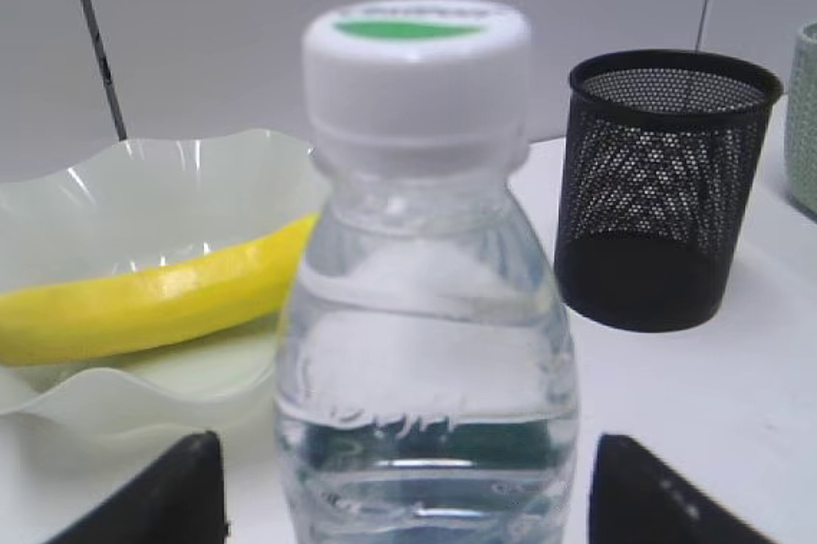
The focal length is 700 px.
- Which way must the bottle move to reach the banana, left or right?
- Left
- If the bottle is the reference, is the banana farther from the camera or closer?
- Farther
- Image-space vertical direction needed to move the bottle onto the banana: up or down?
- Up
